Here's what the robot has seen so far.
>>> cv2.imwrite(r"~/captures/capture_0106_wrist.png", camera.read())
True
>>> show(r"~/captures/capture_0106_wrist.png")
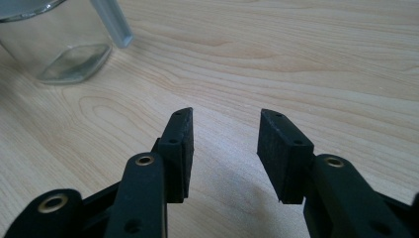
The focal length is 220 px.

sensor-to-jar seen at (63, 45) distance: 10 in
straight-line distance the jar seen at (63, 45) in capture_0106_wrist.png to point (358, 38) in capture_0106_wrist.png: 14 in
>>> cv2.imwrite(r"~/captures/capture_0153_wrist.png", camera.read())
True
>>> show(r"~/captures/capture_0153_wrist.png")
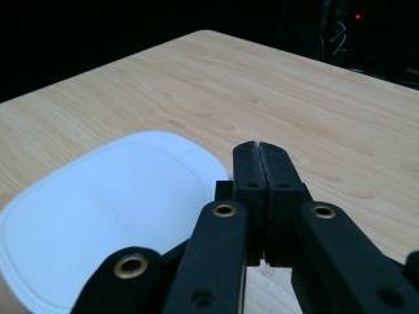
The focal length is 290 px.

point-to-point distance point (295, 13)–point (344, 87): 44 in
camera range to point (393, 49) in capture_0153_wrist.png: 53 in
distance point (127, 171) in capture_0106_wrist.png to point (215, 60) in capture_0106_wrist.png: 9 in
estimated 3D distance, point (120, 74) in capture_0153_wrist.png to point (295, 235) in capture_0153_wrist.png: 18 in
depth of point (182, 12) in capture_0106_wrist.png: 14 in
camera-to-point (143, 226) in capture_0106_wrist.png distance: 2 in
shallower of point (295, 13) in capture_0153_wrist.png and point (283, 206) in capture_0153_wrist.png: point (283, 206) in capture_0153_wrist.png
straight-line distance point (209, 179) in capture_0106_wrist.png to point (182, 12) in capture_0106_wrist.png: 12 in
